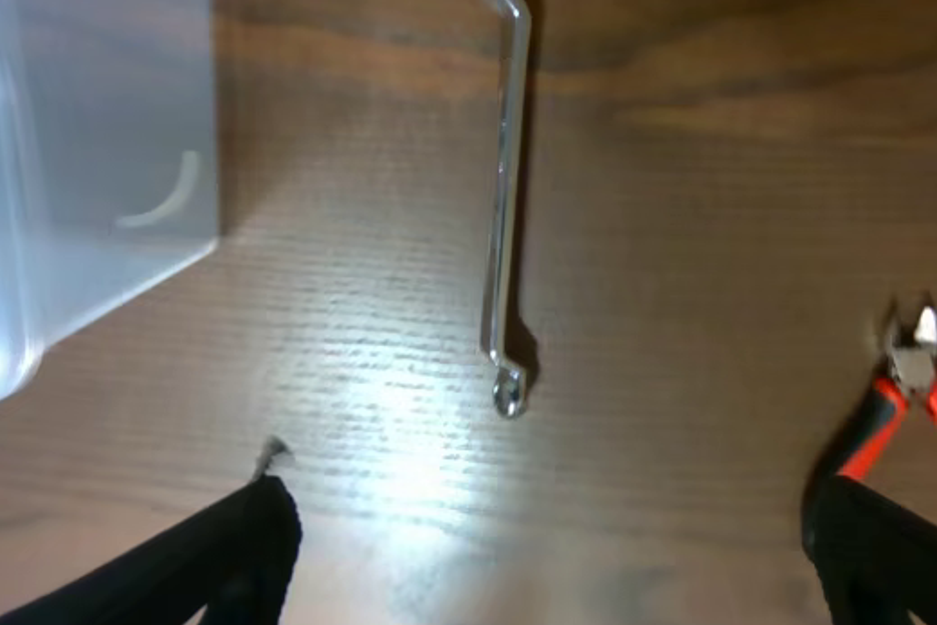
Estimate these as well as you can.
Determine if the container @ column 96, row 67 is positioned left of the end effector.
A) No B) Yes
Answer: B)
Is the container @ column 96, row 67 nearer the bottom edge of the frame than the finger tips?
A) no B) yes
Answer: A)
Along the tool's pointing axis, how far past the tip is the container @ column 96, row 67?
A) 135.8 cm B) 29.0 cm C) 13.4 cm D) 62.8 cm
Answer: C)
